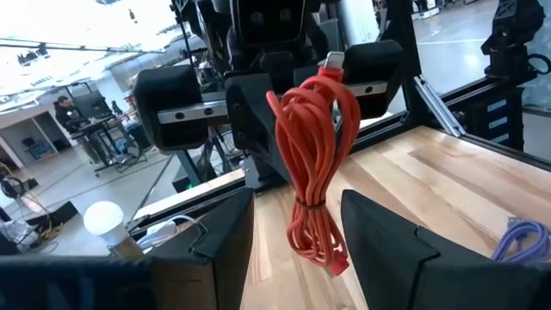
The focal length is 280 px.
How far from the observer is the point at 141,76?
17.8 centimetres

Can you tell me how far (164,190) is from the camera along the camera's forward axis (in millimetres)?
3347

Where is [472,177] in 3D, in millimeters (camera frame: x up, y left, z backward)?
(-31, -299, -424)

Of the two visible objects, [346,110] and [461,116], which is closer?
[346,110]

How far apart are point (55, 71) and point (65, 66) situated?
175 mm

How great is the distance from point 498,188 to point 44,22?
223.40 inches

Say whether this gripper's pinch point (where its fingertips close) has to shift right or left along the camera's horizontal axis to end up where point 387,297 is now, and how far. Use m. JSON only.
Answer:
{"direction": "right", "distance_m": 0.019}

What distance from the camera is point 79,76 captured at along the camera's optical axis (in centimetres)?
463.0

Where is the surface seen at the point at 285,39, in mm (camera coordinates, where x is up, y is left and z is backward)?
(84, -6, -197)

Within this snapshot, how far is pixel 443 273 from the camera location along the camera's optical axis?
52mm

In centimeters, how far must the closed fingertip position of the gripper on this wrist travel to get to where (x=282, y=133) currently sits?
3.0

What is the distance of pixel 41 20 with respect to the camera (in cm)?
408.4

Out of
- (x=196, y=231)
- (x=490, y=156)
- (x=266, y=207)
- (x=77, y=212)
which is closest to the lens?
(x=196, y=231)

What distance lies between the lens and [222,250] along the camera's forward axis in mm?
63

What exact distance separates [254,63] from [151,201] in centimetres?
339.3

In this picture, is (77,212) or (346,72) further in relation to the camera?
(77,212)

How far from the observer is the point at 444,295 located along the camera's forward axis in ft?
0.170

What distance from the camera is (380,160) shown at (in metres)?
0.569

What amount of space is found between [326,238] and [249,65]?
12.8cm

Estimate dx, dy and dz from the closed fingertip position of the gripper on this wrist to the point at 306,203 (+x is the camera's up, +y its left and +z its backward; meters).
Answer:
(-0.004, -0.004, -0.027)

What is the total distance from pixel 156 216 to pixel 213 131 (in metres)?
0.535

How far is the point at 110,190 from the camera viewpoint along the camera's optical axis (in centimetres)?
404.1

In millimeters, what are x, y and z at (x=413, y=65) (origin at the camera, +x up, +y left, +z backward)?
(196, -291, -593)

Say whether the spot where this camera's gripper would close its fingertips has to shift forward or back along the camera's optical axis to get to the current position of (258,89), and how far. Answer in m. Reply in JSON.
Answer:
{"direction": "forward", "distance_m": 0.070}

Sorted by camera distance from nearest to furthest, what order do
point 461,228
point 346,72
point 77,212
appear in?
point 346,72 < point 461,228 < point 77,212

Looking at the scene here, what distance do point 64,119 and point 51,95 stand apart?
418 mm

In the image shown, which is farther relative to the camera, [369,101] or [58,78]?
[58,78]
